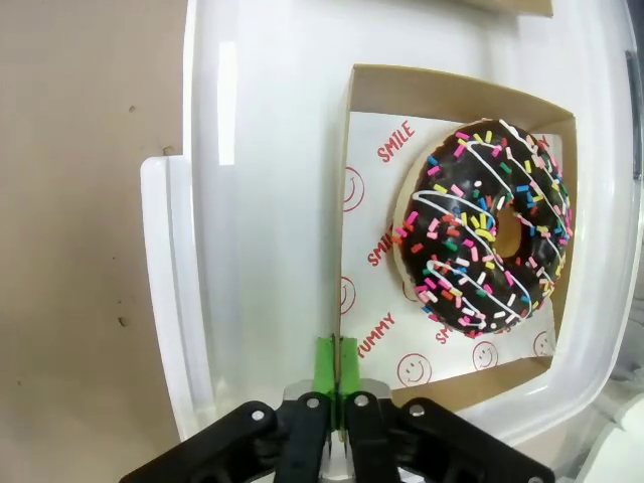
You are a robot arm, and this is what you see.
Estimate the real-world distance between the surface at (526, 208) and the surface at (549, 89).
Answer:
10.9 centimetres.
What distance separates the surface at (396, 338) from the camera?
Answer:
16.1 centimetres.
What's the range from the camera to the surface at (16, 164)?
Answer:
12.2 centimetres.
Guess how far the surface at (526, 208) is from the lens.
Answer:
12.4 centimetres.
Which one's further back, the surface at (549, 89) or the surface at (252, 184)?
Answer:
The surface at (549, 89).
